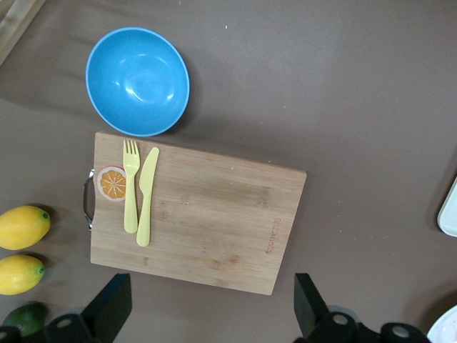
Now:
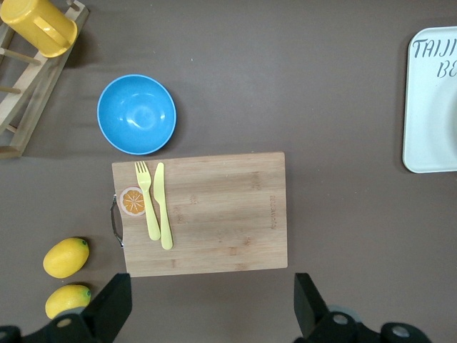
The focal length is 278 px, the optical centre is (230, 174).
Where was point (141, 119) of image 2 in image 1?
[143, 88]
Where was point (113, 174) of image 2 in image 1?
[94, 146]
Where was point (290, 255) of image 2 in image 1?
[277, 284]
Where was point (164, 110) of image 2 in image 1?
[175, 84]
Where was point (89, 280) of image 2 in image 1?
[46, 253]
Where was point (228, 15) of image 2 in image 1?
out of view
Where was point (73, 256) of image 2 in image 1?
[29, 230]
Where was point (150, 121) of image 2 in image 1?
[154, 94]
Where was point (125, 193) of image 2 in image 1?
[105, 172]
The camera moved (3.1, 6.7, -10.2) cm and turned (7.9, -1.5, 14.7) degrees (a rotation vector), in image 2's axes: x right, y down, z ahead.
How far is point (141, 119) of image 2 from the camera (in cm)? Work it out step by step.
Same point in image 1: (143, 88)
Lens distortion: small
With the camera's turn undone = (143, 88) rotated by (-7.9, 1.5, -14.7) degrees = (140, 151)
Parallax in y = 151 - 119 = 32 px
Pixels from centre = 151 - 174 = -23 px
Depth = (focal length * move down - pixels from centre * move ahead) / parallax = (278 * 6.7 - (-23) * (-10.2)) / 32 = (1862.6 - 234.6) / 32 = 1628 / 32 = 50.9 cm
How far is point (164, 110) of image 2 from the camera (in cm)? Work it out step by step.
Same point in image 1: (175, 84)
Lens distortion: small
With the camera's turn undone = (175, 84) rotated by (-7.9, 1.5, -14.7) degrees = (169, 140)
Parallax in y = 140 - 110 = 30 px
Pixels from centre = 140 - 174 = -34 px
Depth = (focal length * move down - pixels from centre * move ahead) / parallax = (278 * 6.7 - (-34) * (-10.2)) / 30 = (1862.6 - 346.8) / 30 = 1515.8 / 30 = 50.5 cm
